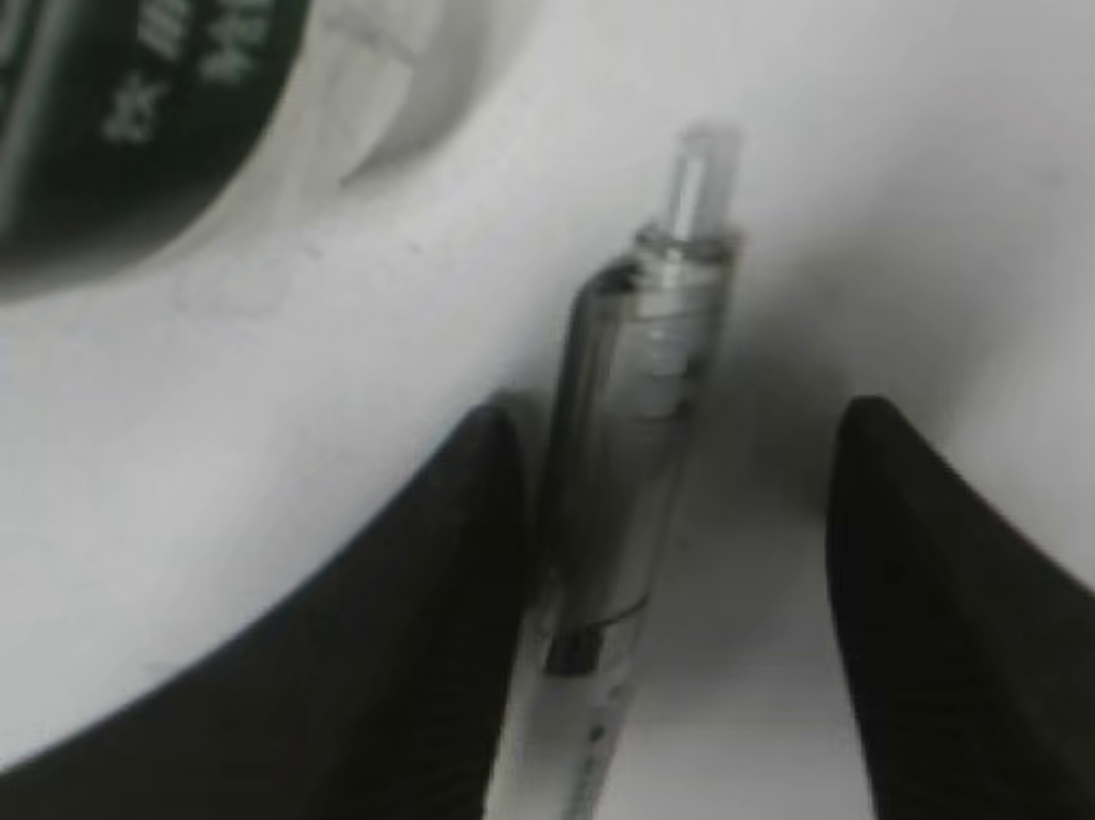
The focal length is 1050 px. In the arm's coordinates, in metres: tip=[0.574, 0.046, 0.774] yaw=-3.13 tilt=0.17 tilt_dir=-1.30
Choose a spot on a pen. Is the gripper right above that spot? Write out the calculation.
Pen: at (634, 438)
Going straight down, the gripper lands at: (681, 490)
Gap right in the picture: about -0.005 m
Gap up in the picture: about 0.012 m
Picture right, in the arm's axes = (cos(yaw), sin(yaw)) = (cos(-3.13), sin(-3.13)) = (-1.000, -0.012)
Picture up, in the arm's axes = (-sin(yaw), cos(yaw)) = (0.012, -1.000)
Move = gap right * picture right + gap up * picture up = -0.005 * (-1.000, -0.012) + 0.012 * (0.012, -1.000) = (0.005, -0.012) m
Target = tip + move = (0.574, 0.046) + (0.005, -0.012) = (0.579, 0.034) m
Length of the move = sqrt(0.005^2 + (-0.012)^2) = 0.013 m
Lined up (within 0.02 m)? 0.013 < 0.02, so yes
